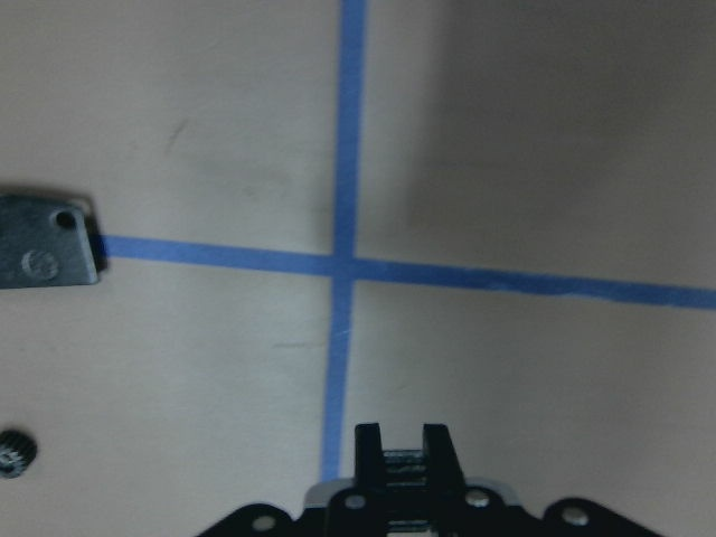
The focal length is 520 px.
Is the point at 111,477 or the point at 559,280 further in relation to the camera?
the point at 111,477

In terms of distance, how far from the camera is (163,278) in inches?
9.10

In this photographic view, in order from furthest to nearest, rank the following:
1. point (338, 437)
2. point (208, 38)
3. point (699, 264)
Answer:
point (338, 437)
point (699, 264)
point (208, 38)

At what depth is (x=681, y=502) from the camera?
27.2 centimetres

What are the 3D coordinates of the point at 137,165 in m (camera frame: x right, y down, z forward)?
(-0.093, -0.044, 0.214)

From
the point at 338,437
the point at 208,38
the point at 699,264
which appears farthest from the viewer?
the point at 338,437

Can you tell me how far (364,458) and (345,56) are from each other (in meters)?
0.147

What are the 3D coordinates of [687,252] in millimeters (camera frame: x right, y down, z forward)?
(142, -8, 225)

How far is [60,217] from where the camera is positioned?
0.704 ft

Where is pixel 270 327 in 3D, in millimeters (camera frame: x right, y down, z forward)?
(-42, 26, 239)

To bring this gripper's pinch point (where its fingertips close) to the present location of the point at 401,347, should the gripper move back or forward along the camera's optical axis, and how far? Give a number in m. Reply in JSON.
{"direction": "forward", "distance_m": 0.082}

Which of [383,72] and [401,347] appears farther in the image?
[401,347]

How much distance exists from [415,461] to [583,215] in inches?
5.25

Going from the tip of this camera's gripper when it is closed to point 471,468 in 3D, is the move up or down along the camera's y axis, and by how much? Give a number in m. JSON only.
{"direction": "down", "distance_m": 0.044}

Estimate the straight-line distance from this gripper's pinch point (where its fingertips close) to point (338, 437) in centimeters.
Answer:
10.5

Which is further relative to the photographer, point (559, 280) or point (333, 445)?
point (333, 445)

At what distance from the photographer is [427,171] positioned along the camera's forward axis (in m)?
0.214

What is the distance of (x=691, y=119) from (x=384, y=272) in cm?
13.8

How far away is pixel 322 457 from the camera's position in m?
0.263

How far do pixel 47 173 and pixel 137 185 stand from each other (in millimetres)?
37

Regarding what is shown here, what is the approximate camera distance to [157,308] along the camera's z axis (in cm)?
23.6

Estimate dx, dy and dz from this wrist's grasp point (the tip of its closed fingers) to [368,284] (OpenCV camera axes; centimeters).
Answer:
(-0.9, -5.1, 7.1)

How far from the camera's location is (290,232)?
0.224 m

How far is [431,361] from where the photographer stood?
24.5 cm

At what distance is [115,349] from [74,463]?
0.074 m

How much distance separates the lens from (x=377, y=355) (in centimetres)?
24.4

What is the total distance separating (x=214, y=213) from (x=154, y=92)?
5.2 centimetres
